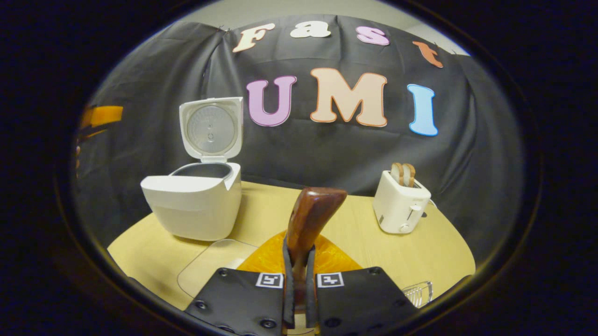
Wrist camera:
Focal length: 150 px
**Question:** Tell me the distance from the viewpoint to the point at (349, 219).
**Answer:** About 46.4 cm

**Question:** Please compare the point at (252, 222) and the point at (277, 199) and say which is nearer to the camera.
**Answer:** The point at (252, 222)

**Question:** Tell me the distance from the viewpoint to the point at (264, 94).
**Answer:** About 66.9 cm

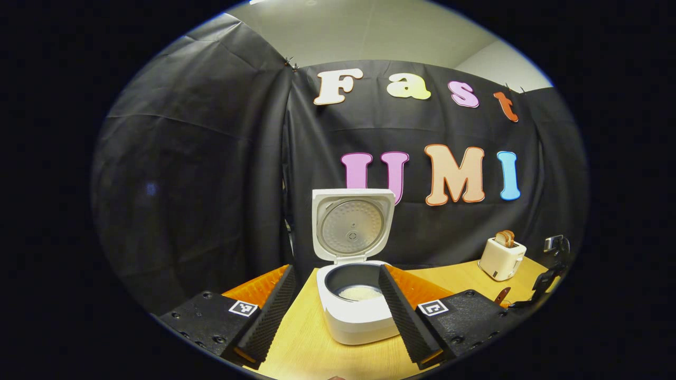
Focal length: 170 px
**Question:** Tell me the distance from the viewpoint to the point at (448, 142).
**Answer:** About 66.3 cm

**Question:** Please compare the point at (264, 221) and the point at (194, 176) and say which is nearer to the camera.
**Answer:** The point at (194, 176)

**Question:** Tell me the distance from the viewpoint to the point at (221, 177).
**Answer:** About 41.2 cm

